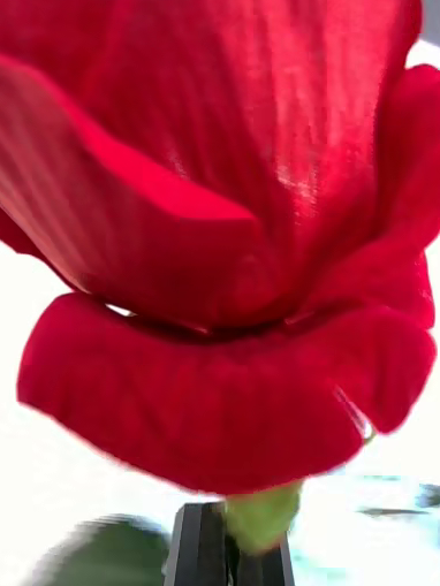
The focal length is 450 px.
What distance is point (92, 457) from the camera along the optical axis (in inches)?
10.50

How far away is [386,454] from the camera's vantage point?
1.191 ft

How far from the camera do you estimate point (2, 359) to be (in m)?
0.25

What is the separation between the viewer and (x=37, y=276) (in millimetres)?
261

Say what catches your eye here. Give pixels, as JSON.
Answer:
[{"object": "bloom", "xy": [211, 189]}]

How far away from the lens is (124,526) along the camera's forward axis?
0.27m

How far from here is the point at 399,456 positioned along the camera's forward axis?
37.0 centimetres

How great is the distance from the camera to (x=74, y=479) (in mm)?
262

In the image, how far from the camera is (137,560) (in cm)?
26.8
